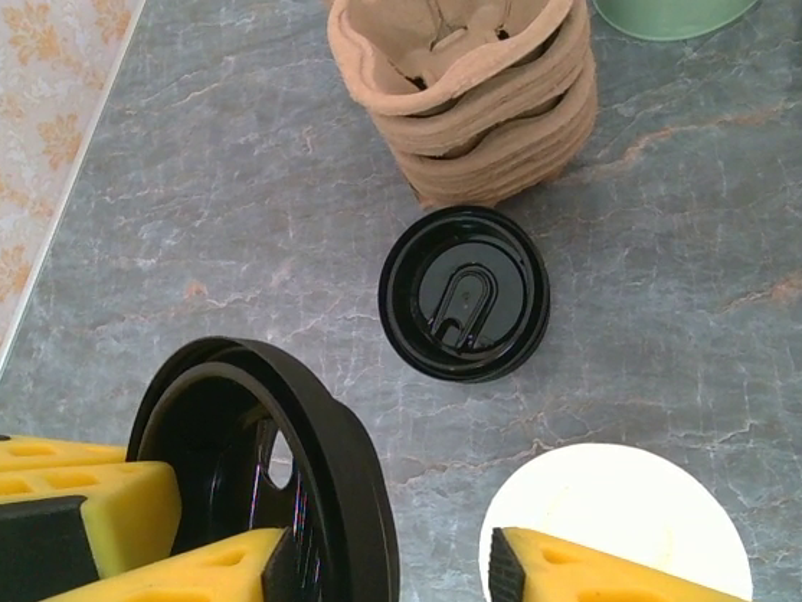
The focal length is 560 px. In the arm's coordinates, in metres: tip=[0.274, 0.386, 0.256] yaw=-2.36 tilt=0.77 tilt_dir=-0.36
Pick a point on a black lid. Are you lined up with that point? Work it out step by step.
Black lid: at (343, 470)
Going straight down, the gripper lands at: (392, 552)
Error right in the image ≈ -0.006 m
Error up in the image ≈ 0.013 m
Image right, in the arm's axes = (cos(yaw), sin(yaw)) = (cos(-2.36), sin(-2.36)) = (-0.710, -0.704)
Image up, in the arm's axes = (-sin(yaw), cos(yaw)) = (0.704, -0.710)
Move = error right * image right + error up * image up = -0.006 * (-0.710, -0.704) + 0.013 * (0.704, -0.710) = (0.013, -0.005) m
Target = tip + move = (0.274, 0.386) + (0.013, -0.005) = (0.287, 0.381) m
Length of the move = sqrt(0.013^2 + (-0.005)^2) = 0.014 m
Lined up (within 0.02 m)? 0.014 < 0.02, so yes
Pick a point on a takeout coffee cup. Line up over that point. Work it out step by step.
Takeout coffee cup: at (601, 496)
Going straight down, the gripper lands at: (392, 552)
Error right in the image ≈ 0.028 m
Error up in the image ≈ 0.006 m
Image right, in the arm's axes = (cos(yaw), sin(yaw)) = (cos(-2.36), sin(-2.36)) = (-0.710, -0.704)
Image up, in the arm's axes = (-sin(yaw), cos(yaw)) = (0.704, -0.710)
Move = error right * image right + error up * image up = 0.028 * (-0.710, -0.704) + 0.006 * (0.704, -0.710) = (-0.016, -0.024) m
Target = tip + move = (0.274, 0.386) + (-0.016, -0.024) = (0.258, 0.362) m
Length of the move = sqrt((-0.016)^2 + (-0.024)^2) = 0.029 m
Lined up already (within 0.02 m)? 0.029 >= 0.02, so no
